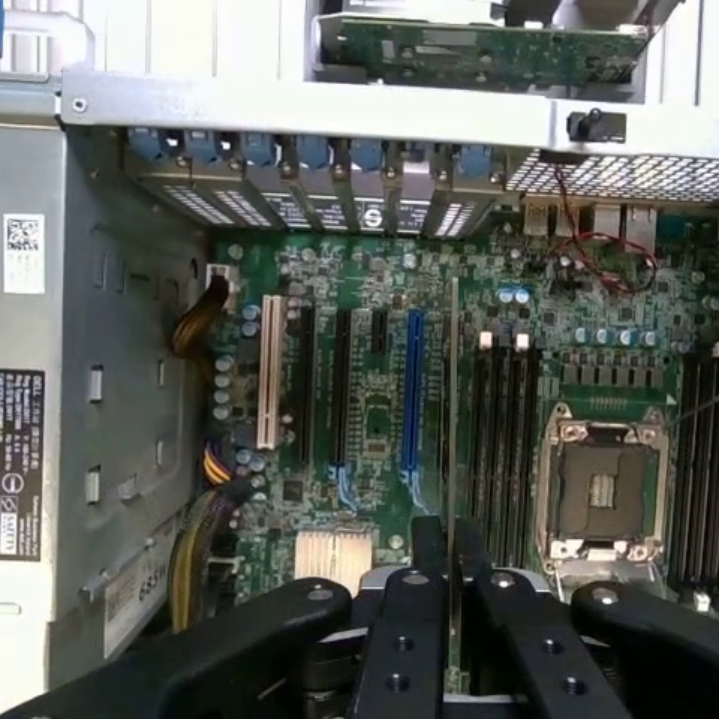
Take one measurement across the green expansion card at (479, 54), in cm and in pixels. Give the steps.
Physical size: about 16.1 cm
Opposite edges: (324, 49), (637, 61)
Size in the image = sqrt((637 - 324)^2 + (61 - 49)^2) = 313 px
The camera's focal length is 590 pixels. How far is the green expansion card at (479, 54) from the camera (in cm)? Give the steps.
Distance = focal length * physical size / size in the image = 590 * 16.1 / 313 = 30.3 cm
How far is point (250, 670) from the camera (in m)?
0.087
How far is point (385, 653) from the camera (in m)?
0.083
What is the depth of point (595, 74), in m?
0.312
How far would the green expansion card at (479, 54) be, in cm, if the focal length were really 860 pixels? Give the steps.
Distance = focal length * physical size / size in the image = 860 * 16.1 / 313 = 44.2 cm
